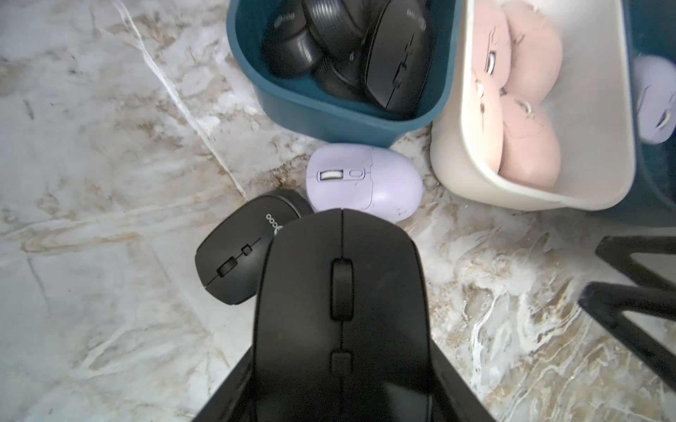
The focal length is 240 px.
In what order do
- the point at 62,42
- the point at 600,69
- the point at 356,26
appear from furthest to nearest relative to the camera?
the point at 600,69 > the point at 62,42 > the point at 356,26

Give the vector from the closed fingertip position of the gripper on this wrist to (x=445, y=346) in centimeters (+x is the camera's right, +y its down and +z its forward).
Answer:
(10.2, 5.8, 12.1)

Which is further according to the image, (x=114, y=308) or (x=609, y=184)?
(x=609, y=184)

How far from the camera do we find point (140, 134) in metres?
0.198

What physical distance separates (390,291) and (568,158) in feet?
0.954

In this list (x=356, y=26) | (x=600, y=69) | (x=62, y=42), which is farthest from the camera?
(x=600, y=69)

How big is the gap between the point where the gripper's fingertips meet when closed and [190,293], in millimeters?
146

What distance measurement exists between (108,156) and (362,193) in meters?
0.206

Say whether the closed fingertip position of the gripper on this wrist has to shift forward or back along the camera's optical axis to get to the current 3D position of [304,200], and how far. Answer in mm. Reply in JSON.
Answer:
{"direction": "forward", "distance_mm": 103}

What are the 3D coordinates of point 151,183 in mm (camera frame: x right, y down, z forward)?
(-150, -28, 194)

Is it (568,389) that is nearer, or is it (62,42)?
(62,42)

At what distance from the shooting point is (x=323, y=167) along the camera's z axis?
0.195 m

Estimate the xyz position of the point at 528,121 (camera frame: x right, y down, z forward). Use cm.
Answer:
(18.4, -8.8, 22.5)

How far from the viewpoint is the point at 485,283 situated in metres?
0.232

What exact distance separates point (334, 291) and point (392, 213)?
14.0cm

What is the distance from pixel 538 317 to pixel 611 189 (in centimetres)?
12.5

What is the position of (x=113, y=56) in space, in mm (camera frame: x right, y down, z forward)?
(-189, -131, 204)

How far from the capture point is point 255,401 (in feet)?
0.238

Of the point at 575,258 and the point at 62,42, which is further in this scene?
the point at 575,258

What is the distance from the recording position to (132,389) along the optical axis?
0.172 meters

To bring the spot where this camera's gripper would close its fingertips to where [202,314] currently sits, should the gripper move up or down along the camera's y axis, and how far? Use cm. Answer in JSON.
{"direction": "down", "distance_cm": 2.0}

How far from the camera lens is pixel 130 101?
0.201m

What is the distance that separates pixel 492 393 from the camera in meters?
0.218

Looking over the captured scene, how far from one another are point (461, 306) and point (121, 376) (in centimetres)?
28.2

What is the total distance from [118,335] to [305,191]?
0.571ft

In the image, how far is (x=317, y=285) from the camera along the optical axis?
75 millimetres

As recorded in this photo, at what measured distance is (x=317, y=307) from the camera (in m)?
0.074
